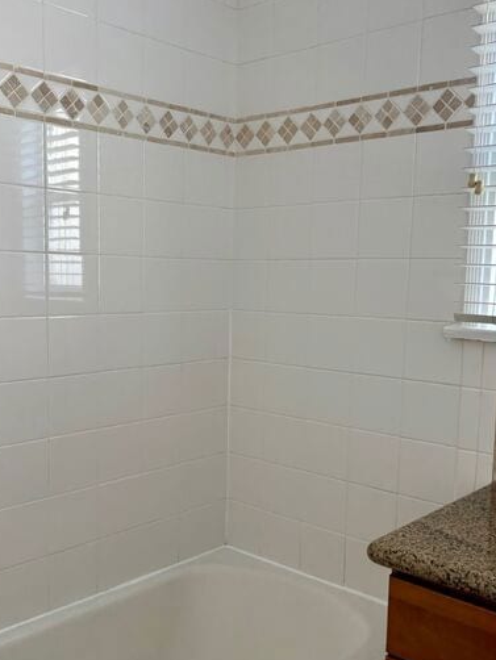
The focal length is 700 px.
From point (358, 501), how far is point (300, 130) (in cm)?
111

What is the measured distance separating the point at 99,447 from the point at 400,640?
979 millimetres

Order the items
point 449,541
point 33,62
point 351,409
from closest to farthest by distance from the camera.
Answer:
point 449,541 → point 33,62 → point 351,409

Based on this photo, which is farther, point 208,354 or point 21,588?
point 208,354

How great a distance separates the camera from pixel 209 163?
87.4 inches

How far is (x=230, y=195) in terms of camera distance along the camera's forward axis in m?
2.30

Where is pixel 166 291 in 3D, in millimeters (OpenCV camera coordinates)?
(-248, -117, 2109)

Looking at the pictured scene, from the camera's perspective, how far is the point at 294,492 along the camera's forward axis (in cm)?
219

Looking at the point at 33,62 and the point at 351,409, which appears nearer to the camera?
the point at 33,62

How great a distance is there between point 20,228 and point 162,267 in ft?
1.59

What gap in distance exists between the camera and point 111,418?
1.98 m

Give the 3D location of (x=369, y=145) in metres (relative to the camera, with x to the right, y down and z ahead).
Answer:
(0.33, -0.51, 1.98)

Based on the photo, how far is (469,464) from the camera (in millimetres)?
1830

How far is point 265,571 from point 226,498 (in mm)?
297

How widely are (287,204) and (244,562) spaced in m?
1.15

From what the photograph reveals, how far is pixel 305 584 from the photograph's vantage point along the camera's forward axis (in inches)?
82.0

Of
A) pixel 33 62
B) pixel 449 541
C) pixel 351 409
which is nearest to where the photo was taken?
pixel 449 541

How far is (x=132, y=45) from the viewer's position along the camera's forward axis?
6.47 ft

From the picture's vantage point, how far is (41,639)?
69.3 inches

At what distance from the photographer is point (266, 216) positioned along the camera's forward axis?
2.23 meters

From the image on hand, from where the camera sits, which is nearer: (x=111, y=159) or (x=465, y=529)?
(x=465, y=529)

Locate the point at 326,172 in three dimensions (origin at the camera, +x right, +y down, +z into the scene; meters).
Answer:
(0.23, -0.46, 2.08)

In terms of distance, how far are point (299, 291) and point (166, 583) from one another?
985 mm
